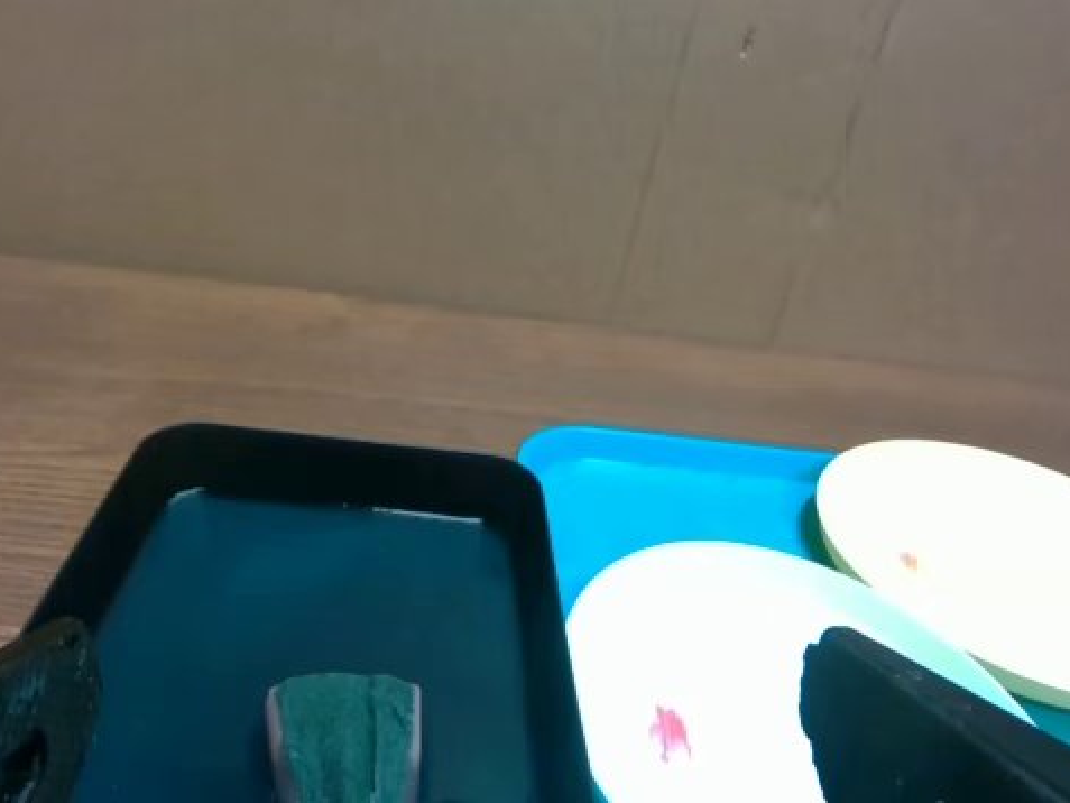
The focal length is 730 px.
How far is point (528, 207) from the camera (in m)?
0.577
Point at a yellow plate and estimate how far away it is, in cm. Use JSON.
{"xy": [997, 546], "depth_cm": 40.4}
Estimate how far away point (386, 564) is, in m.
0.338
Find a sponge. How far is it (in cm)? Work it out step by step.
Location: (344, 716)
Endpoints: (270, 737), (420, 737)
Size in pixels = 420 − 270 = 150 px
Physical size ≈ 4.8 cm
Depth = focal length × physical size ÷ size in pixels = 730 × 4.8 ÷ 150 = 23.4 cm
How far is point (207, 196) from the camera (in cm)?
56.9
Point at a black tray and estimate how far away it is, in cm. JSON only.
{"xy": [283, 557], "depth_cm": 33.2}
